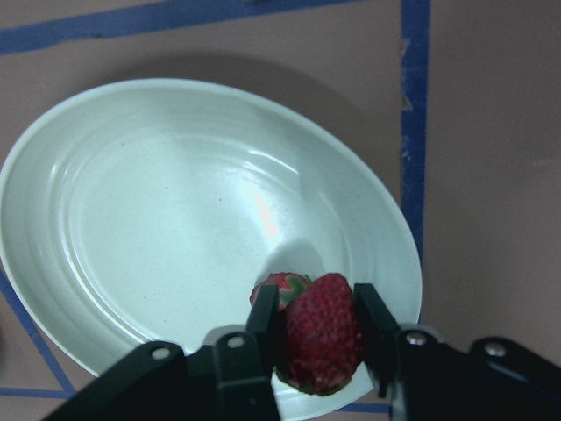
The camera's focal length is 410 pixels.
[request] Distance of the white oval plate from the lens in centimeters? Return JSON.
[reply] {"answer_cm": 19.6}
